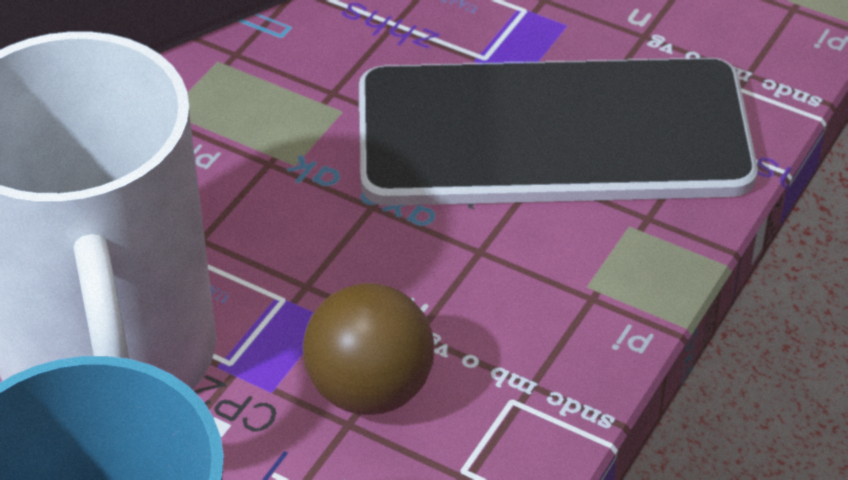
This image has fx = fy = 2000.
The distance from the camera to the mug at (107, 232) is 592 millimetres.
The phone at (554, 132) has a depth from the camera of 740 millimetres.
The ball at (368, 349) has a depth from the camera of 630 millimetres.
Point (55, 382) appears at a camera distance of 534 millimetres.
